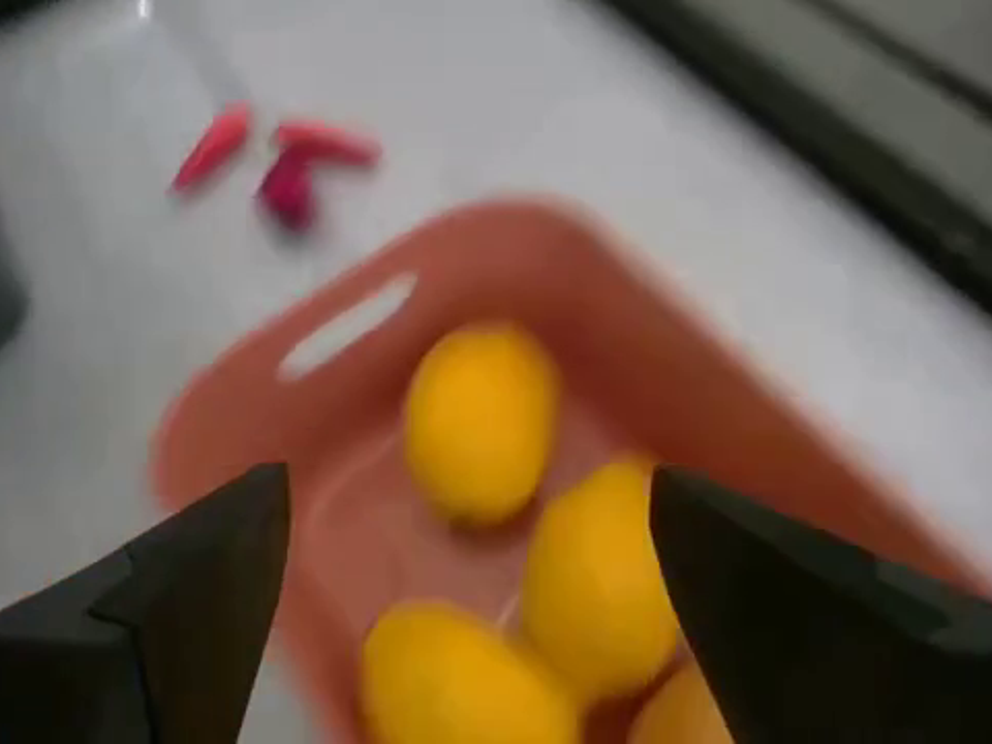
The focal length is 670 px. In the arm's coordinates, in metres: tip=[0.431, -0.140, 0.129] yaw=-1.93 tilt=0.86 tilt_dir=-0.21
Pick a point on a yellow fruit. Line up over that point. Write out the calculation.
Yellow fruit: pixel (455, 689)
Spot straight below the gripper: (513, 612)
Gap right in the picture ≈ -0.016 m
Gap up in the picture ≈ -0.024 m
Picture right, in the arm's axes = (cos(yaw), sin(yaw)) = (cos(-1.93), sin(-1.93)) = (-0.352, -0.936)
Picture up, in the arm's axes = (-sin(yaw), cos(yaw)) = (0.936, -0.352)
Move = gap right × picture right + gap up × picture up = -0.016 × (-0.352, -0.936) + (-0.024) × (0.936, -0.352) = (-0.017, 0.023) m
Target = tip + move = (0.431, -0.140) + (-0.017, 0.023) = (0.414, -0.117) m
Length of the move = √((-0.017)² + 0.023²) = 0.029 m
Lined up already (within 0.02 m)? 0.029 ≥ 0.02, so no
